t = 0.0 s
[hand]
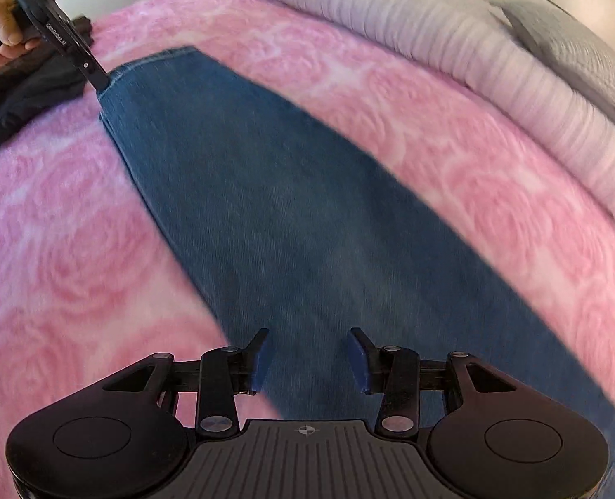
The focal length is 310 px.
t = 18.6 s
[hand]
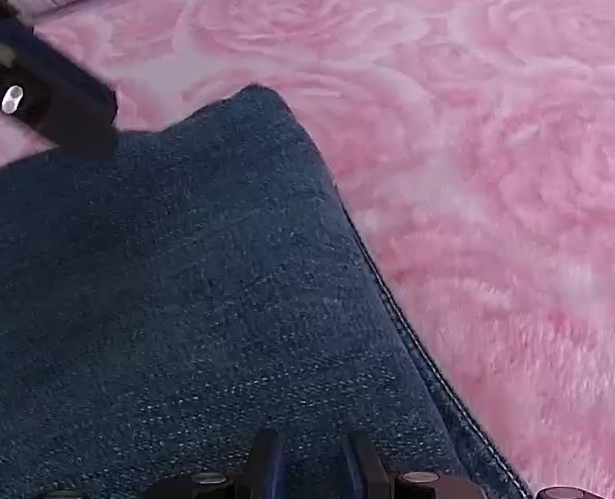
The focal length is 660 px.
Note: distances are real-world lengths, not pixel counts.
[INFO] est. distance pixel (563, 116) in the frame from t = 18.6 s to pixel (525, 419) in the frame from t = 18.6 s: 128 mm
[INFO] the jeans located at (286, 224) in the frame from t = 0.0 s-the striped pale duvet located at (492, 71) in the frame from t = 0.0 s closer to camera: The jeans
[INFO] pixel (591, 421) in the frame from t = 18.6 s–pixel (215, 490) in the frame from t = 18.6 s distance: 110 mm
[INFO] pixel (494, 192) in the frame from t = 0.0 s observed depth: 276 mm
